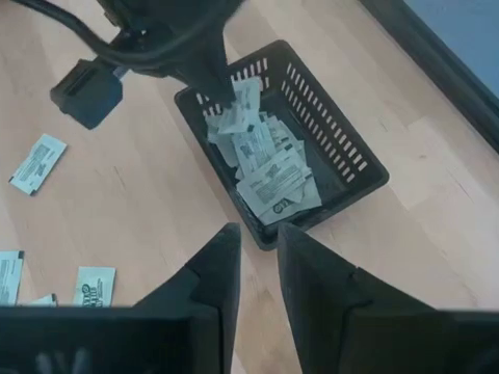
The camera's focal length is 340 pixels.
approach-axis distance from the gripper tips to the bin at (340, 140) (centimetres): 18.4
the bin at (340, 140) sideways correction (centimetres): right: 8.6
